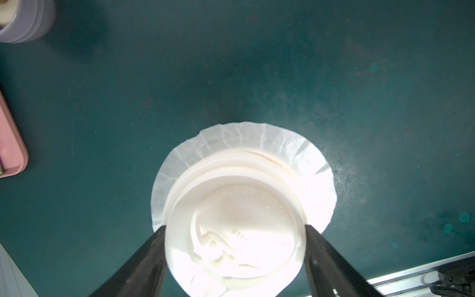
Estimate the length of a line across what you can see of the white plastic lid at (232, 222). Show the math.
Physical size ≈ 8.4 cm
Opposite edges: (165, 223), (306, 222)
Size in pixels = sqrt((306 - 165)^2 + (223 - 222)^2) = 141 px
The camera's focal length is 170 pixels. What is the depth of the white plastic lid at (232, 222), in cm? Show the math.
Distance = focal length * physical size / size in pixels = 170 * 8.4 / 141 = 10.1 cm
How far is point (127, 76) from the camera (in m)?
0.26
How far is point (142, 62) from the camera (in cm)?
25.4
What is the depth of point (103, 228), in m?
0.32
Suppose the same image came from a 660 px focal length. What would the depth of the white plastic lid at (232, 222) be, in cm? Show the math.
Distance = focal length * physical size / size in pixels = 660 * 8.4 / 141 = 39.3 cm
